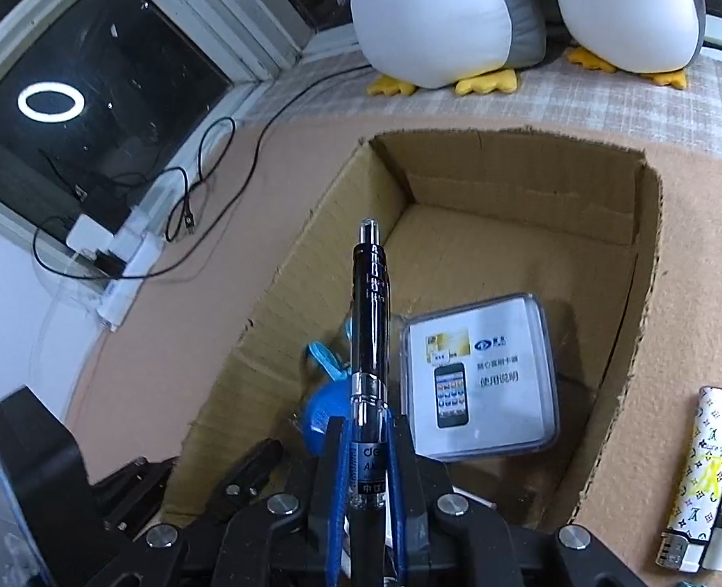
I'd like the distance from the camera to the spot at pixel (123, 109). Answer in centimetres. 44.7 centimetres
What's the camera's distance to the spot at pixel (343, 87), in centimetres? 41.9 centimetres
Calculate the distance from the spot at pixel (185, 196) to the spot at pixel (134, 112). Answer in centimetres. 17.0 centimetres
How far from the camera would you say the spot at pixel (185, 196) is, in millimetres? 477 millimetres
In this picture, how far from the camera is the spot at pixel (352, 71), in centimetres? 43.2 centimetres
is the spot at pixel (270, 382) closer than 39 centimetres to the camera yep
